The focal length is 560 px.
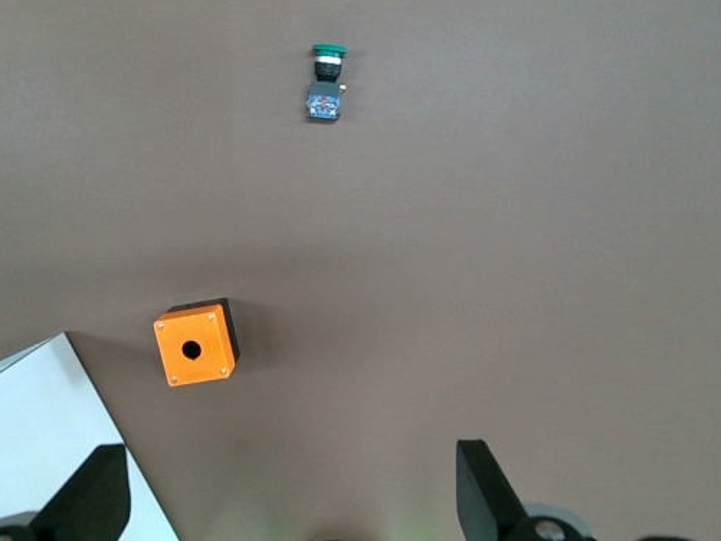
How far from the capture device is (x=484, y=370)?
26.98 inches

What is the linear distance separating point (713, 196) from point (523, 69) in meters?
0.259

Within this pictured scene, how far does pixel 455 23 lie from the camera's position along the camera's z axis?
59.8 centimetres

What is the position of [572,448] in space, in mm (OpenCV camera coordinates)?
(260, 219, 708)

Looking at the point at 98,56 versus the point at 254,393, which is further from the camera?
the point at 254,393

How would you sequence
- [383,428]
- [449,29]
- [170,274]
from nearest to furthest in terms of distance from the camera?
[449,29] < [170,274] < [383,428]

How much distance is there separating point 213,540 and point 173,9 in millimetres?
661

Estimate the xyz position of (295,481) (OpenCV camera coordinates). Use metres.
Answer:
(-0.084, 0.269, 0.717)

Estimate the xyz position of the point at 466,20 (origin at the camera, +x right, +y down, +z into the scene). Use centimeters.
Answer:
(11.5, -27.1, 59.7)

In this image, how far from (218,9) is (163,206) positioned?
0.230 meters

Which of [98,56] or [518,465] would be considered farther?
[518,465]

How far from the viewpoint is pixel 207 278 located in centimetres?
65.8

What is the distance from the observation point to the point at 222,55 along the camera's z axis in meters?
0.603

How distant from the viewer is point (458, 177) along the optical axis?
635 mm

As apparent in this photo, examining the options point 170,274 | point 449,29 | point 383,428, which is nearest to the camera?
point 449,29

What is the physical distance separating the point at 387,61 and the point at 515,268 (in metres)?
0.278

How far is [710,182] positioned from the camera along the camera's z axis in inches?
25.09

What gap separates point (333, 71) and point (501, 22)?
0.623 feet

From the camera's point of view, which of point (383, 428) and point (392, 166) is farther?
point (383, 428)

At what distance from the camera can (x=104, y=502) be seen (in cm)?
13.2

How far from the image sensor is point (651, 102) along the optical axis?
61.8 centimetres

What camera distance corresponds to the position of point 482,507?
12.7cm

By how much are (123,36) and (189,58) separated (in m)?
0.078
